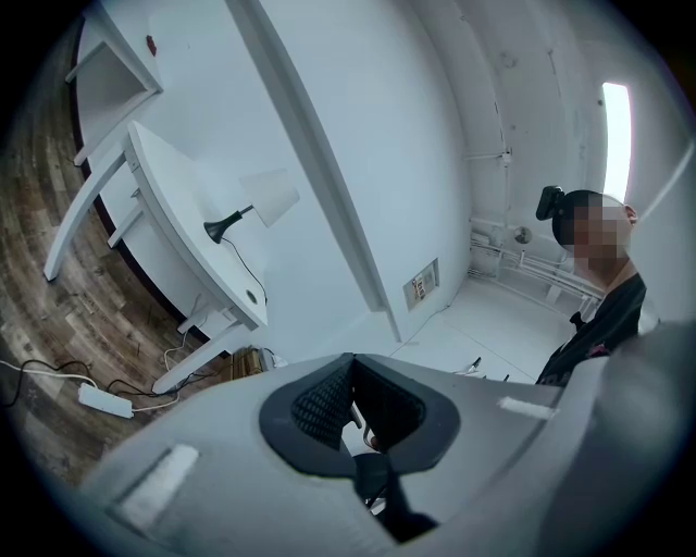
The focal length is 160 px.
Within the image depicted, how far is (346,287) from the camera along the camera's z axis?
1.379 meters

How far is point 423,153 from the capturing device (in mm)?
1122

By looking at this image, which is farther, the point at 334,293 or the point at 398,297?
the point at 398,297

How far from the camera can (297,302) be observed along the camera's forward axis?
1202mm

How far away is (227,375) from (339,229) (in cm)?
132.8

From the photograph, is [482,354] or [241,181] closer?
[241,181]

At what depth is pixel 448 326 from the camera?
1928 mm

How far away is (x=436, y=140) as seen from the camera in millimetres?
1138

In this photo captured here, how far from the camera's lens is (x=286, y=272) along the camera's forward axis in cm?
108.4

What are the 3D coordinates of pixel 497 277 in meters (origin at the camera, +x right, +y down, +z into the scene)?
(2.131, 0.058, 1.913)

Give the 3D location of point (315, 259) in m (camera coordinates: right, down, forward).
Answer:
(-0.242, -0.104, 1.159)

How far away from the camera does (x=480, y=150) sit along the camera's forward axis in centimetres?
124.4

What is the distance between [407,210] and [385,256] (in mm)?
413

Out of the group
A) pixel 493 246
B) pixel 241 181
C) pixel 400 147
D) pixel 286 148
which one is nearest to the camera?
pixel 241 181

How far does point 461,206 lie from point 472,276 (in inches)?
48.68

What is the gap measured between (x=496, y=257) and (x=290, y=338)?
261.6cm

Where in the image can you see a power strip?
(107, 400)

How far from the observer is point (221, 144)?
0.627 m
